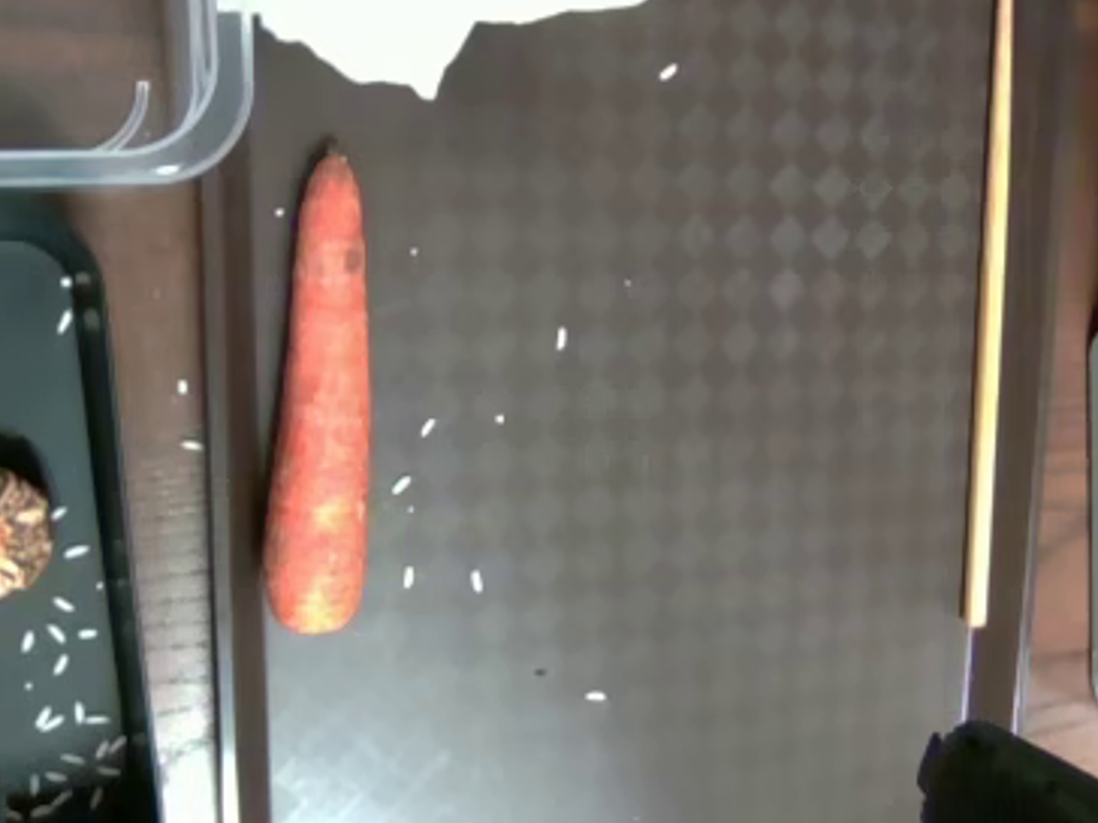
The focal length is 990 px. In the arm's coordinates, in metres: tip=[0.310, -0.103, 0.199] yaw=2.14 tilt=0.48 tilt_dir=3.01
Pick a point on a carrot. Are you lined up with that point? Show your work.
Carrot: at (321, 465)
Going straight down, the gripper lands at: (247, 481)
Offset right in the image ≈ 0.019 m
Offset up in the image ≈ 0.007 m
Image right, in the arm's axes = (cos(yaw), sin(yaw)) = (cos(2.14), sin(2.14)) = (-0.539, 0.842)
Image up, in the arm's axes = (-sin(yaw), cos(yaw)) = (-0.842, -0.539)
Move = offset right × image right + offset up × image up = 0.019 × (-0.539, 0.842) + 0.007 × (-0.842, -0.539) = (-0.016, 0.012) m
Target = tip + move = (0.310, -0.103) + (-0.016, 0.012) = (0.294, -0.091) m
Distance to move = √((-0.016)² + 0.012²) = 0.02000 m
Lined up (within 0.02 m)? 0.02000 ≥ 0.02, so no
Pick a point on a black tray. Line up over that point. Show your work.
Black tray: at (568, 773)
Going straight down, the gripper lands at: (247, 481)
Offset right in the image ≈ 0.106 m
Offset up in the image ≈ -0.105 m
Image right, in the arm's axes = (cos(yaw), sin(yaw)) = (cos(2.14), sin(2.14)) = (-0.539, 0.842)
Image up, in the arm's axes = (-sin(yaw), cos(yaw)) = (-0.842, -0.539)
Move = offset right × image right + offset up × image up = 0.106 × (-0.539, 0.842) + (-0.105) × (-0.842, -0.539) = (0.031, 0.146) m
Target = tip + move = (0.310, -0.103) + (0.031, 0.146) = (0.341, 0.043) m
Distance to move = √(0.031² + 0.146²) = 0.149 m
Already lined up (within 0.02 m)? 0.149 ≥ 0.02, so no
